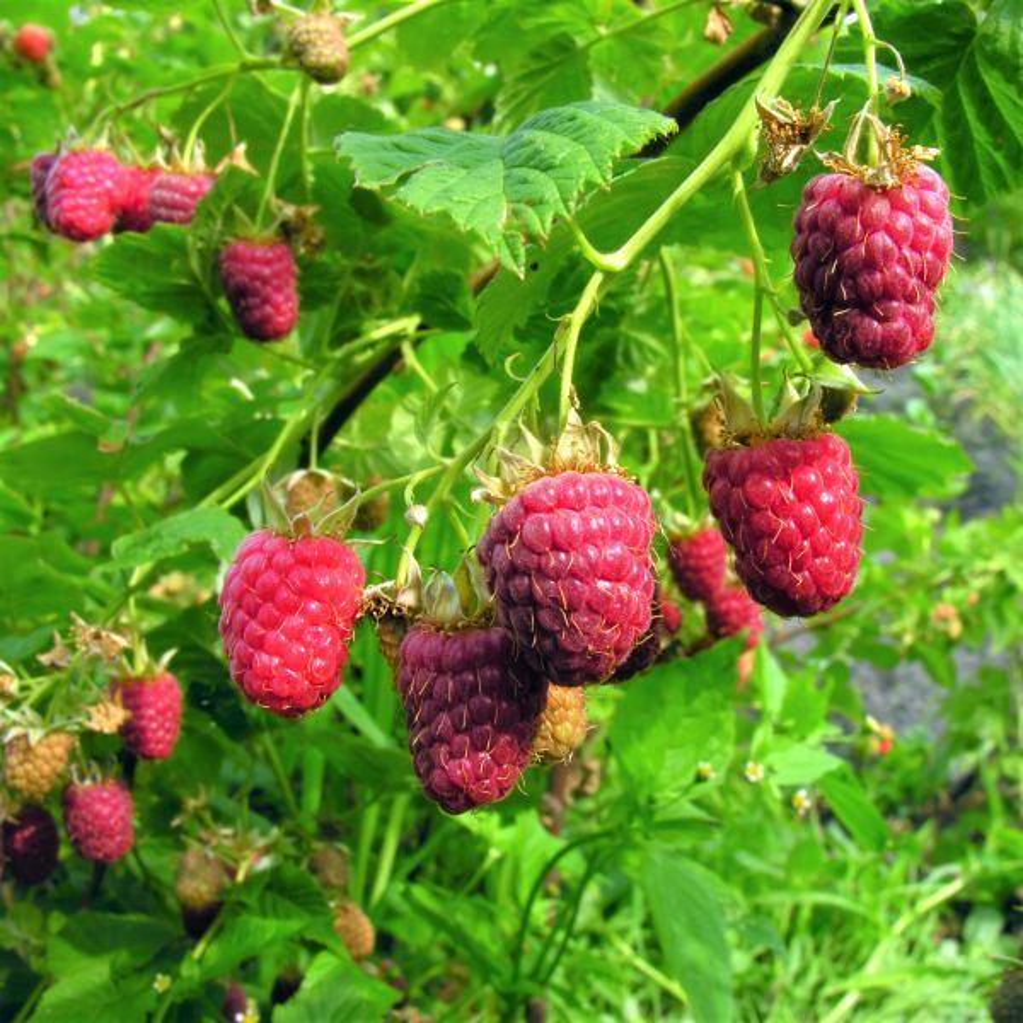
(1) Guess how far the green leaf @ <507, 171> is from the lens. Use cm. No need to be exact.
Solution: 24 cm.
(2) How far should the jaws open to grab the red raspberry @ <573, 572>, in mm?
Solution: 19 mm.
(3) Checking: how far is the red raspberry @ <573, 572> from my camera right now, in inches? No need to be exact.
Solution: 9 in.
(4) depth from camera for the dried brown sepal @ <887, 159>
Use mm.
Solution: 235 mm.
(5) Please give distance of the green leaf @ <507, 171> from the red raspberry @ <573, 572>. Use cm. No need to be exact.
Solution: 5 cm.
